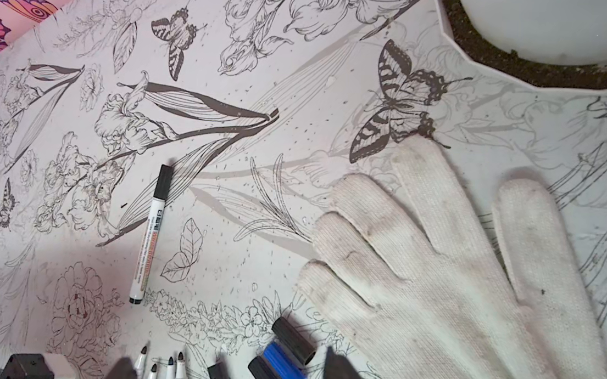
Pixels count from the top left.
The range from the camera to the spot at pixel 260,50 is 35 cm.
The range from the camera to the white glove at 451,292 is 25 cm.
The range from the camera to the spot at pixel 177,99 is 39 cm.
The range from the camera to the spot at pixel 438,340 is 25 cm.
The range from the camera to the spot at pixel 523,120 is 26 cm.
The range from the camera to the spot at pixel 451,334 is 25 cm.
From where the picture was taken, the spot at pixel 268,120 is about 33 cm away.
